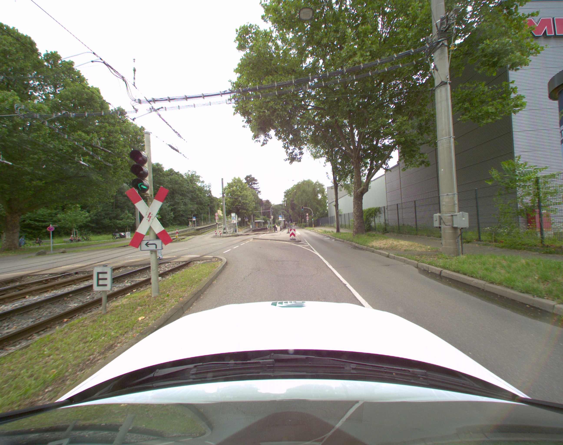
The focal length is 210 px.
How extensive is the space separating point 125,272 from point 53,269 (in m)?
4.60

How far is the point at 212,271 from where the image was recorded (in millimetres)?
6546

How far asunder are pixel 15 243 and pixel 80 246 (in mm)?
5320

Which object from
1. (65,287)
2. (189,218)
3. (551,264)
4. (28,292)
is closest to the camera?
(551,264)

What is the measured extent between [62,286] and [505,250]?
53.7 ft

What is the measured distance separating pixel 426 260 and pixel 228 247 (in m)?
12.1

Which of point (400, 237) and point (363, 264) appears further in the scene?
point (400, 237)

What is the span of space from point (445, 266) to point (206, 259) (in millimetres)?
9400

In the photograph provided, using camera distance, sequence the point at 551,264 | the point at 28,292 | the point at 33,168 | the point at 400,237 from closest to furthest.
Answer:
the point at 551,264, the point at 28,292, the point at 400,237, the point at 33,168

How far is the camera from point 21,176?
814 inches

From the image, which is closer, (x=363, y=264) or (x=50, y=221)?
(x=363, y=264)

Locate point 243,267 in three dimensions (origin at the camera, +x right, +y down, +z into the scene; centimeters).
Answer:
(-153, 166, 764)

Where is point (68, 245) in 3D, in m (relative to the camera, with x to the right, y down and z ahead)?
(-29.69, 3.26, 28.88)

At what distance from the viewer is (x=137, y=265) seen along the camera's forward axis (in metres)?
9.71

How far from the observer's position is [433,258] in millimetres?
7603

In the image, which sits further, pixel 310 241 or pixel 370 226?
pixel 370 226

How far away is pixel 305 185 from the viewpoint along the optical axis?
6485cm

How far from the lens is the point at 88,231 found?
46.2 metres

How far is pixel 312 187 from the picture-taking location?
231ft

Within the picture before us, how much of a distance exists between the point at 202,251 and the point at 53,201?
2347 centimetres

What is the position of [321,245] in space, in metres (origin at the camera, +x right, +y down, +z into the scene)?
(2.66, 1.73, 15.44)

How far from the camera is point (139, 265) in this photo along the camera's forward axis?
9.73 m

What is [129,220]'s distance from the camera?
44714 millimetres
